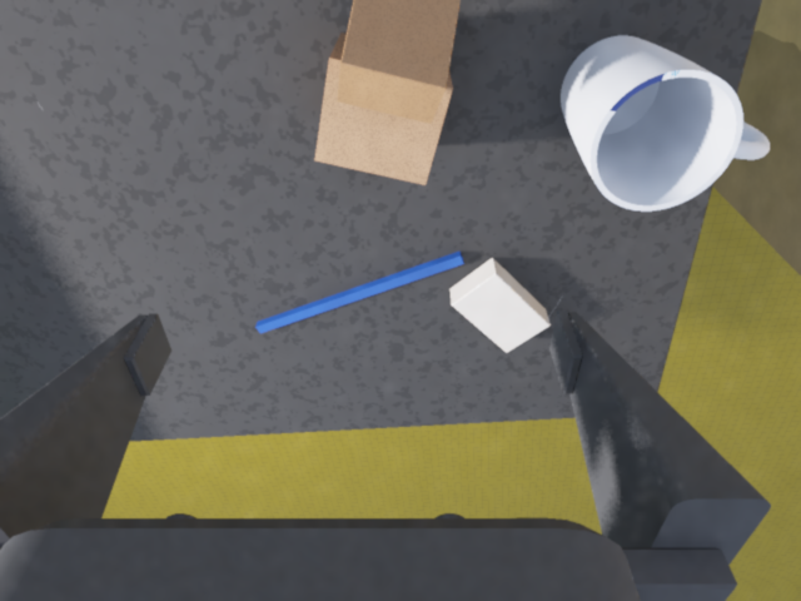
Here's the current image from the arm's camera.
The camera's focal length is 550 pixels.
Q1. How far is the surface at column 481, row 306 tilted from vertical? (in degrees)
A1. 90 degrees.

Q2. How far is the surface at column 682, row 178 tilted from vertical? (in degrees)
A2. 1 degree.

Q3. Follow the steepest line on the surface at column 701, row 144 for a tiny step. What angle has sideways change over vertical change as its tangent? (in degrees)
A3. 2 degrees.

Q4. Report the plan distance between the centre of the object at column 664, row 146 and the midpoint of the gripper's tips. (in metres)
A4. 0.154 meters.

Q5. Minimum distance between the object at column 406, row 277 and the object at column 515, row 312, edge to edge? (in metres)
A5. 0.016 meters.

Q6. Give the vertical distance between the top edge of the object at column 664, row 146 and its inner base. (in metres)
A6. 0.099 meters.

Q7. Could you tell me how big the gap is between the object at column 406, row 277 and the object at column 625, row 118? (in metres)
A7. 0.129 meters.

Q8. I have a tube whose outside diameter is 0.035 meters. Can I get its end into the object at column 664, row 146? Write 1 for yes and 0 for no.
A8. 1

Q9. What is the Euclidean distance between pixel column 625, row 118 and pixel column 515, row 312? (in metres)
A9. 0.173 meters.

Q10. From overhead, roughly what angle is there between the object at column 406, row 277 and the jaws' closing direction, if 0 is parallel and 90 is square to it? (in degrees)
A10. 23 degrees.

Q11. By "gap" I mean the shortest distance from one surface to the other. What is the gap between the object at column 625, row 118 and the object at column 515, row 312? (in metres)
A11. 0.118 meters.

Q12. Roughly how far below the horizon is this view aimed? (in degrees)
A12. 52 degrees.

